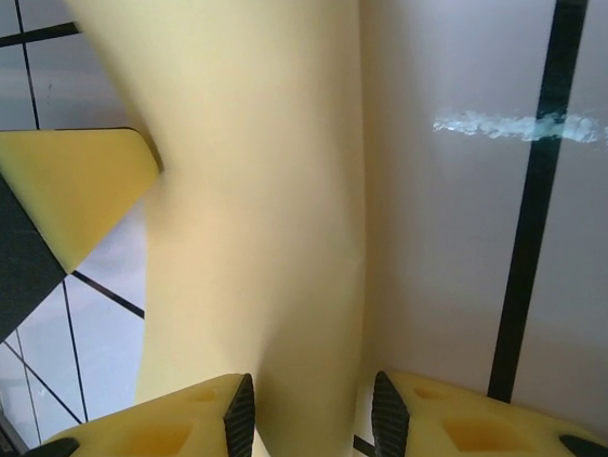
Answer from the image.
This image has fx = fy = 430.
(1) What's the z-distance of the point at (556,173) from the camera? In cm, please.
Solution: 6
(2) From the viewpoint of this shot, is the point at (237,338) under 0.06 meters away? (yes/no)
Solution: No
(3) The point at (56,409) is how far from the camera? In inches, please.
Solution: 11
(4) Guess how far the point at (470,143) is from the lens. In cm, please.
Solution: 7
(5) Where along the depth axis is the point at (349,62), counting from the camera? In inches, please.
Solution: 3
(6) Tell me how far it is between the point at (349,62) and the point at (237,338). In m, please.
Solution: 0.07
